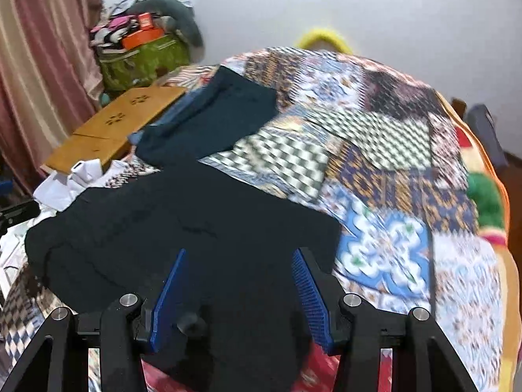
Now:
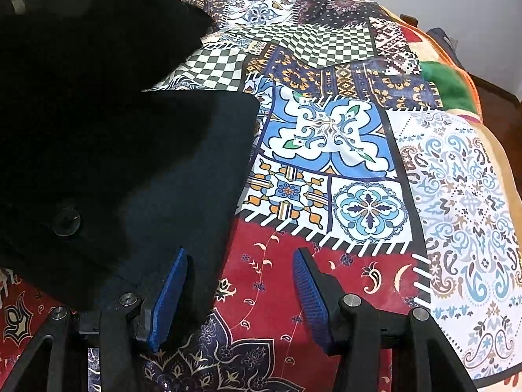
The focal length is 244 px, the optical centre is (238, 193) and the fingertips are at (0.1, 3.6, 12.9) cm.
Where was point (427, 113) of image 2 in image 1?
[463, 238]
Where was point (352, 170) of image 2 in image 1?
[398, 288]
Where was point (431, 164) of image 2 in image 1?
[456, 289]
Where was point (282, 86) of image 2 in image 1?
[354, 198]
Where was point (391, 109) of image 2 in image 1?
[436, 231]
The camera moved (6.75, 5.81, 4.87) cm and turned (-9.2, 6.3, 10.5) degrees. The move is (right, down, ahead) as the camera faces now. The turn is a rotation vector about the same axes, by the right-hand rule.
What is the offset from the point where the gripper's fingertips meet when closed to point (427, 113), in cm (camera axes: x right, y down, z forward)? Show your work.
Match in image 1: (463, 238)
Lens distortion: too large to triangulate
Estimated depth ≈ 19.6 cm
Right of the camera ≈ 20.8 cm
Down from the camera ≈ -8.8 cm
From the fingertips = (right, down, depth) − fingertips = (20.8, -8.8, 19.6) − (0.1, 3.6, 12.9) = (20.7, -12.4, 6.7) cm
Between the fingers? no
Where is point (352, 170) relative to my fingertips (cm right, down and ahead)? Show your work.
Match in image 1: (398, 288)
Lens distortion: too large to triangulate
Estimated depth ≈ 19.7 cm
Right of the camera ≈ 10.1 cm
Down from the camera ≈ -2.1 cm
From the fingertips = (right, down, depth) − fingertips = (10.1, -2.1, 19.7) − (0.1, 3.6, 12.9) = (10.0, -5.7, 6.8) cm
Between the fingers? no
